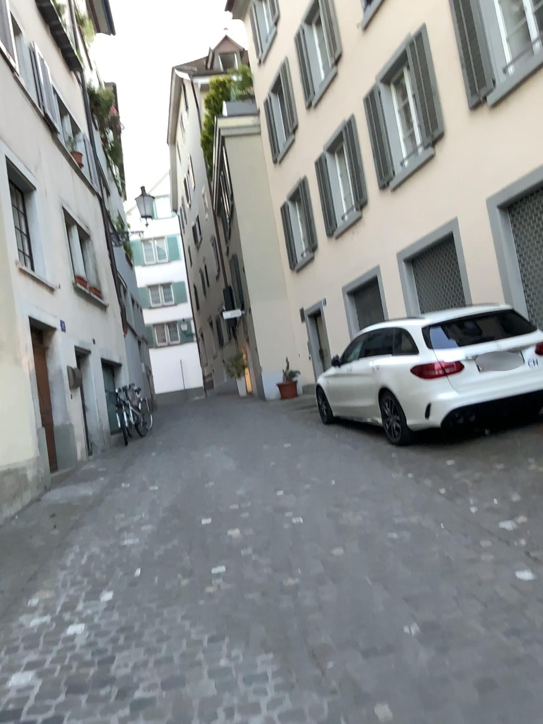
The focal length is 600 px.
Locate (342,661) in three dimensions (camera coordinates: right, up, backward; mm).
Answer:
(288, -1231, -2418)

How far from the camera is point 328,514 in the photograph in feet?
14.4

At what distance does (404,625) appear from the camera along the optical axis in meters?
2.65

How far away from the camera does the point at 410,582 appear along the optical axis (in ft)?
10.1

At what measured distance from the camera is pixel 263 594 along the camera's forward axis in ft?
10.4

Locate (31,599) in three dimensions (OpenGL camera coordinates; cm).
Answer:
(-139, -143, -352)

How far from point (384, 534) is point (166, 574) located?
1377mm

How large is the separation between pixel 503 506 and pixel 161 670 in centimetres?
252

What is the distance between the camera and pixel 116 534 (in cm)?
464

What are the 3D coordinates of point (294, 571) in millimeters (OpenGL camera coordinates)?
(136, -1235, -3438)

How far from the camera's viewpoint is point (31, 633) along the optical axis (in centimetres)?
306

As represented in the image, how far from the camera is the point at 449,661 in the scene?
2312 millimetres

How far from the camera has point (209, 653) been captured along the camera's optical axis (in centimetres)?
262

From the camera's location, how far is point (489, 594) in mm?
2826
